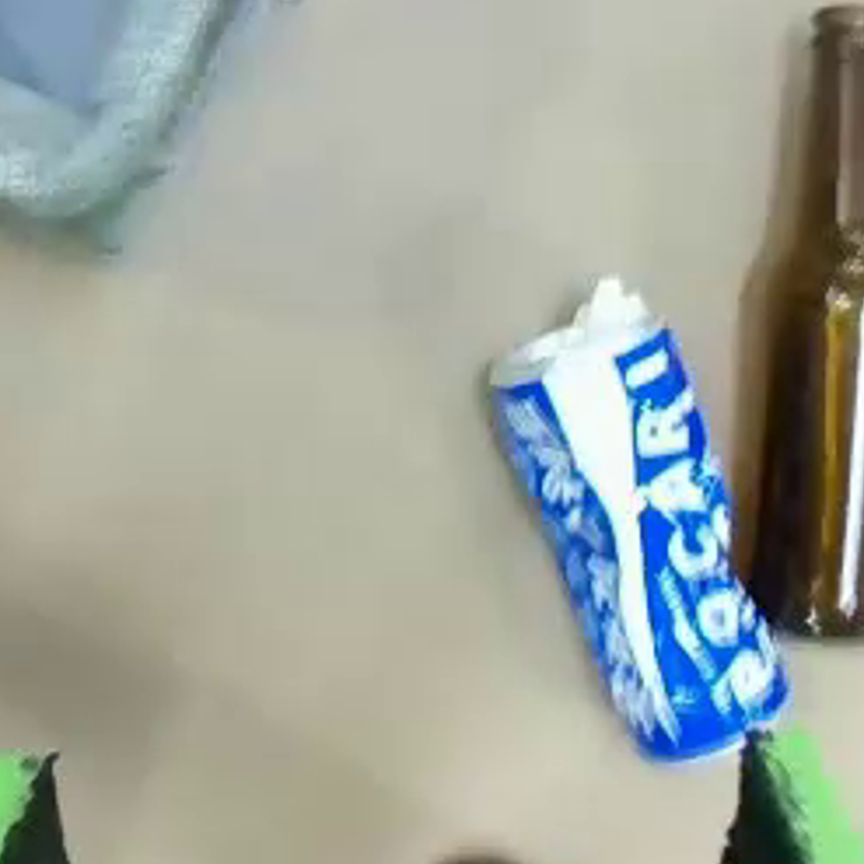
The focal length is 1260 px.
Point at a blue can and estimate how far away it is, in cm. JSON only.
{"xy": [603, 428], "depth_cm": 32.8}
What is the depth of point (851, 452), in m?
0.35
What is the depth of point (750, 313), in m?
0.38
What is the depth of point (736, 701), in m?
0.34
